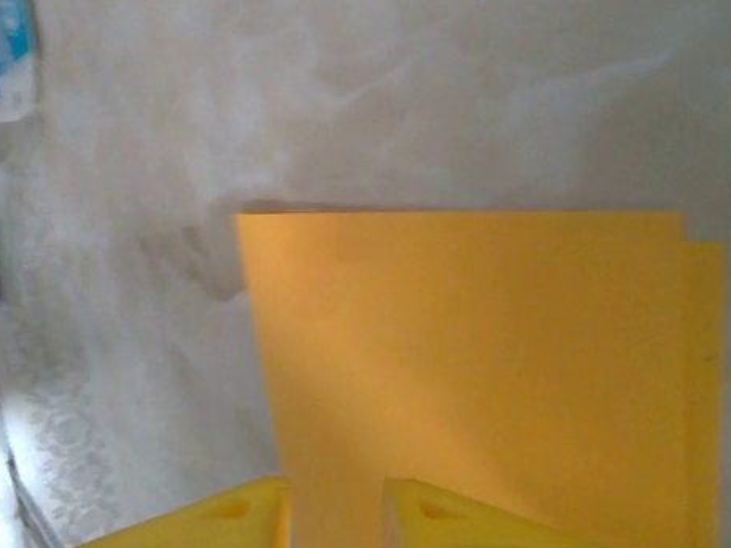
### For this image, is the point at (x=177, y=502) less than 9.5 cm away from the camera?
No

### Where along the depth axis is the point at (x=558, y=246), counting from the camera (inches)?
3.3 in

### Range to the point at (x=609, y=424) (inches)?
3.3 in

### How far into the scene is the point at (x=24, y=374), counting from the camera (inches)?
16.9 in

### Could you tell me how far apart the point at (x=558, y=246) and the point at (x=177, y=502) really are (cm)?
20.3 cm

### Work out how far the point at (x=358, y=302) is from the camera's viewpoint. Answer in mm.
118 mm

